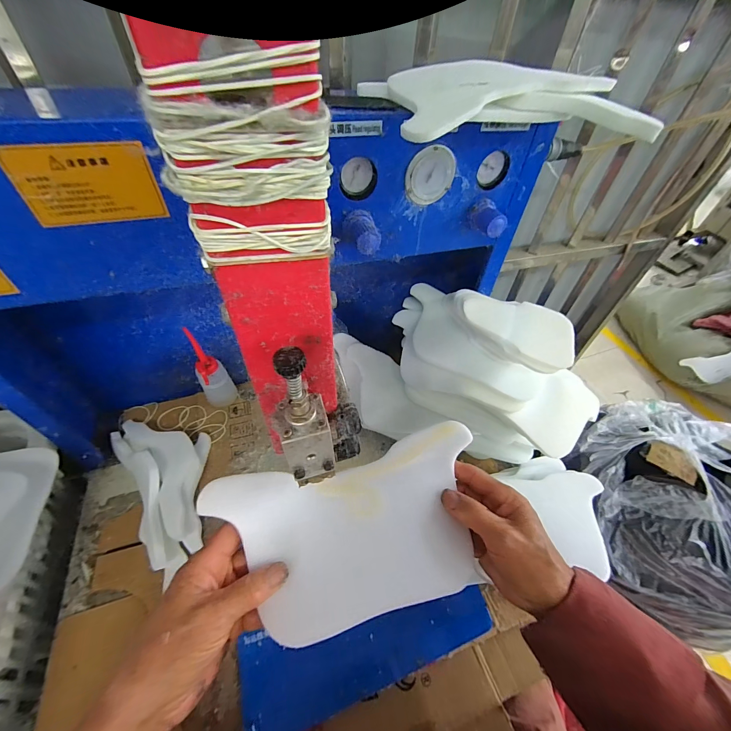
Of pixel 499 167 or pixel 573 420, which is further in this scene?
pixel 573 420

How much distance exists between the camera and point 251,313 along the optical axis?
18.3 centimetres

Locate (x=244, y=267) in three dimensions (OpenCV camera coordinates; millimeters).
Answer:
(-60, -49, 163)

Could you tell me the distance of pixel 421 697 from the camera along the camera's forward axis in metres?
0.372

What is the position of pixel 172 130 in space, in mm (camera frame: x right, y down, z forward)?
(-70, -85, 118)

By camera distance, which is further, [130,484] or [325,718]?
[130,484]

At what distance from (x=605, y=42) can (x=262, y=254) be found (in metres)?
0.635

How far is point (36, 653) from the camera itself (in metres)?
0.419

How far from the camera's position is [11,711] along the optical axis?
0.367 m

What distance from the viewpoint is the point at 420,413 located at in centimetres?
56.3

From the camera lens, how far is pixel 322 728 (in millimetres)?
353

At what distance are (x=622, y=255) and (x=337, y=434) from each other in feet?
2.785

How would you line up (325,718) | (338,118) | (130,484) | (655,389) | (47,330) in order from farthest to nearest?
(655,389), (130,484), (47,330), (325,718), (338,118)

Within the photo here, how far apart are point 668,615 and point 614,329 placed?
1.486 meters

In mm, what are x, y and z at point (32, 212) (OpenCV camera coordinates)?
(-277, -127, 272)

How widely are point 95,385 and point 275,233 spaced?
571 mm

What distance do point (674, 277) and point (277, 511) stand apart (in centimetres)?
283.3

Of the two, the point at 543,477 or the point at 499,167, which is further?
the point at 543,477

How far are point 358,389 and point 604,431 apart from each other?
1.979 ft

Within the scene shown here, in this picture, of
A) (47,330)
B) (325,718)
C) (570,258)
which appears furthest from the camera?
(570,258)

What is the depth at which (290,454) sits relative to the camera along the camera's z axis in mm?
234

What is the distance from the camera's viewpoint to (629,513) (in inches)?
26.33

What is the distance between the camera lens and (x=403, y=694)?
372 mm
